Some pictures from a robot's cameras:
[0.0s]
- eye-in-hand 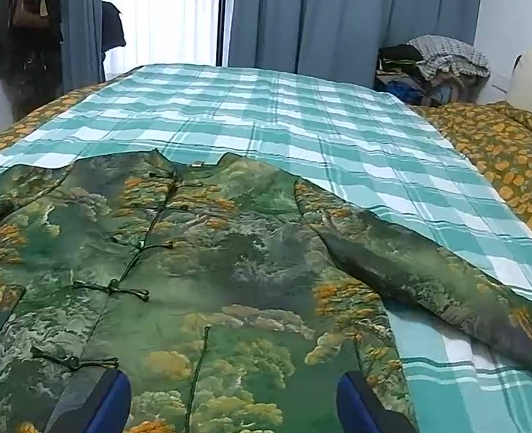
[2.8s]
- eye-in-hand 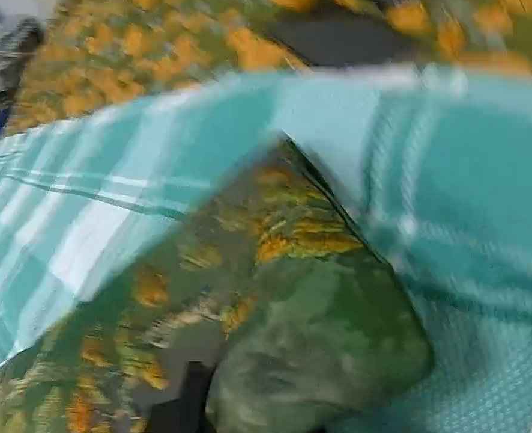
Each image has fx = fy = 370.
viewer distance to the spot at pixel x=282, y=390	85mm
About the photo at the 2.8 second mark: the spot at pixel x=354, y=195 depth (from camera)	165mm
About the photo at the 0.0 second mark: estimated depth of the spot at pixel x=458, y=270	457mm
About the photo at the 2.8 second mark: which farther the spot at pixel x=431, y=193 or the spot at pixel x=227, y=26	The spot at pixel x=227, y=26
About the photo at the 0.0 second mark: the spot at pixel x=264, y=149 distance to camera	836mm
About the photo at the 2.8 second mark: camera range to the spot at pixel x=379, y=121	173mm
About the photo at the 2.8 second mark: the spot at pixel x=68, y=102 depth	602mm
